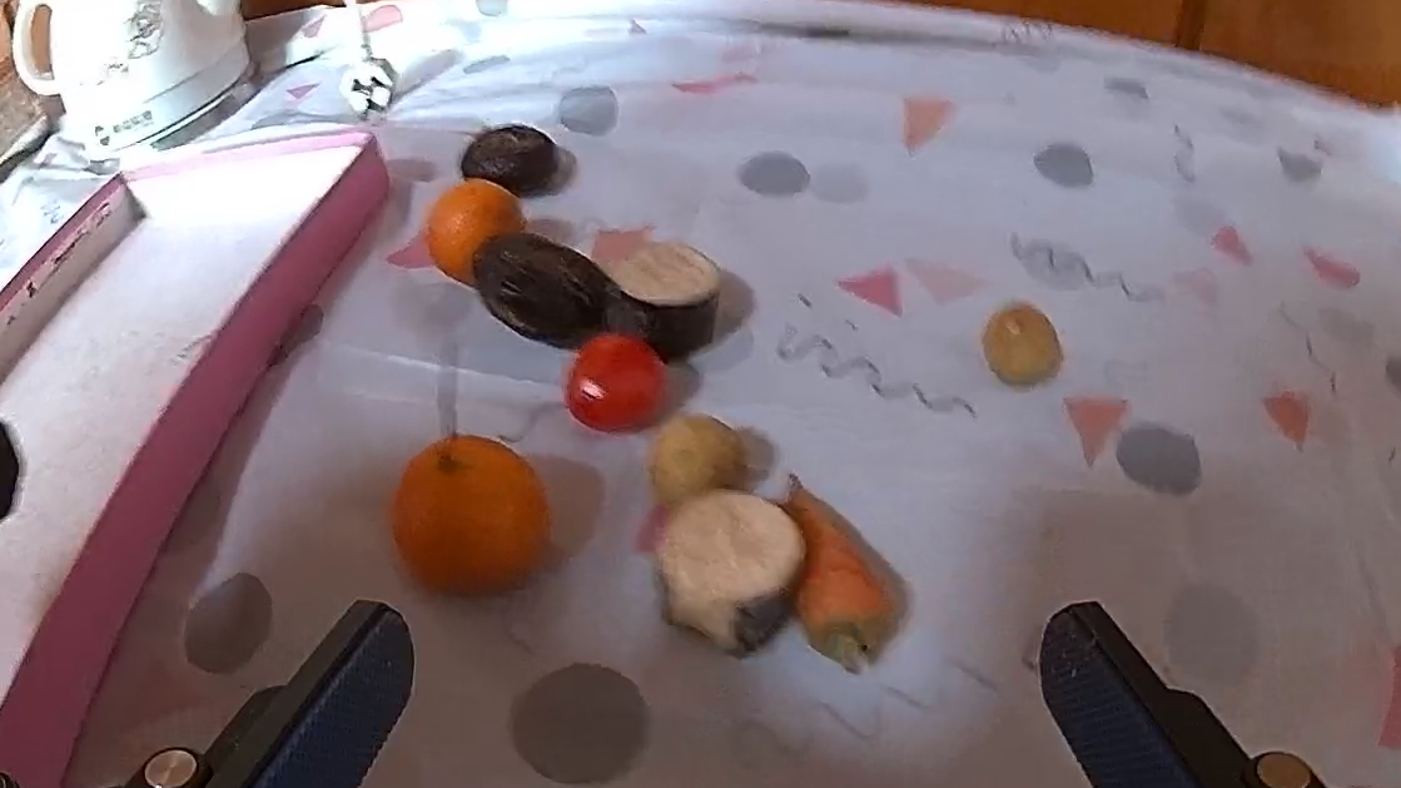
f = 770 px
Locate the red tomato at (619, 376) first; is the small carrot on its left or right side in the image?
Right.
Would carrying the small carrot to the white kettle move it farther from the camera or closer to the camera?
Farther.
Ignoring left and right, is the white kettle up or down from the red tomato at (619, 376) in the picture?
Up.
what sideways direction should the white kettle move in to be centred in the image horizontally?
Right.
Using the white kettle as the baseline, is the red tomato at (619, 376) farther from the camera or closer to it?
Closer.
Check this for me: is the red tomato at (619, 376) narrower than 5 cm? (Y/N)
Y.
